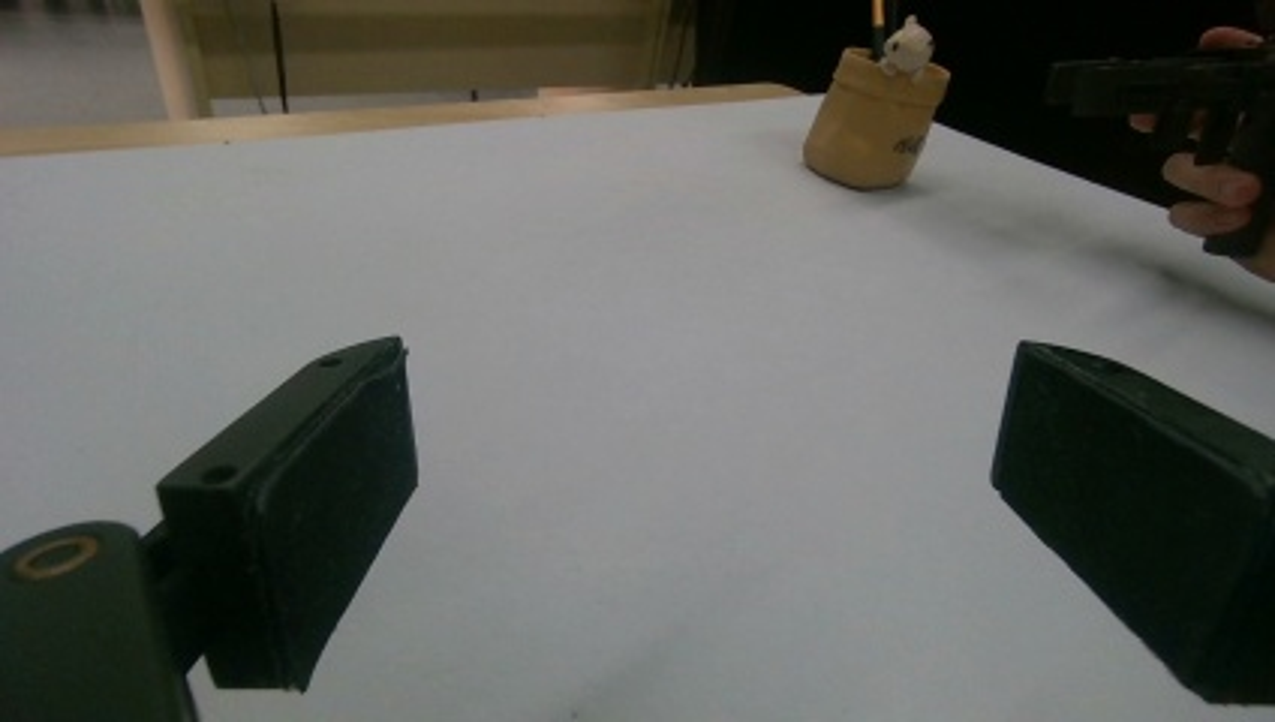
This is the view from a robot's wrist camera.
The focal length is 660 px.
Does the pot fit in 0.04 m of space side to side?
no
